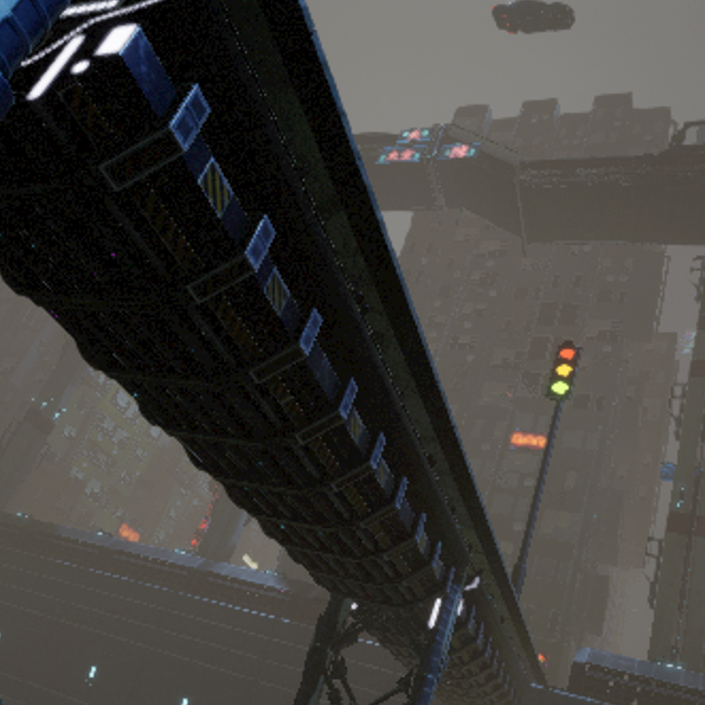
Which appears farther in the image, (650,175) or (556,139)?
(556,139)

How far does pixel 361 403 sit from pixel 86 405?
62.9 m

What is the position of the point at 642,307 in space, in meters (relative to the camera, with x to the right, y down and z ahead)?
(20.05, -2.73, 47.64)

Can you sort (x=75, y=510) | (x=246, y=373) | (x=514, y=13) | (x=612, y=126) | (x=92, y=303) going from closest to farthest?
(x=92, y=303) → (x=246, y=373) → (x=514, y=13) → (x=612, y=126) → (x=75, y=510)

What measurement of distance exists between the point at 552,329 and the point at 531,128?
71.9 ft

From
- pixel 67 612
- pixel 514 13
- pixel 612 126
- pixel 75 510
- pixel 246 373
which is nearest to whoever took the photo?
pixel 246 373

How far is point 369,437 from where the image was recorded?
9.83 meters

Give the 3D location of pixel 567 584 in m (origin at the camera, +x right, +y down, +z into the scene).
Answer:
(12.27, 13.28, 36.67)

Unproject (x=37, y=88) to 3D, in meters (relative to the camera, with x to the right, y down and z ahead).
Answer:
(-2.34, -1.89, 5.59)

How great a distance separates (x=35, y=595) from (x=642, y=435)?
145 feet

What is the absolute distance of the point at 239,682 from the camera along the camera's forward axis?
91.5 feet

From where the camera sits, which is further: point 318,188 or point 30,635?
point 30,635

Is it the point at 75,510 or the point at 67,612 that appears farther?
the point at 75,510

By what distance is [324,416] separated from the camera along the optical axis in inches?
341

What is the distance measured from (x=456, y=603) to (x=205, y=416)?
28.0 ft

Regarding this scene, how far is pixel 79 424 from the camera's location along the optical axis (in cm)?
6602

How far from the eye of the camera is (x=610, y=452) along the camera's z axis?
4577 cm

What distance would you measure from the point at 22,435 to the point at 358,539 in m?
42.7

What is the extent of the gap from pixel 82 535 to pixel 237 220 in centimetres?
3507

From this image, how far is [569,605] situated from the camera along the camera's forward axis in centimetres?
3622

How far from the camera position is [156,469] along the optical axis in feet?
248

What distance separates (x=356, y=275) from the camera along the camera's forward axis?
879 cm

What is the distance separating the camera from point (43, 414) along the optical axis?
48.9 m
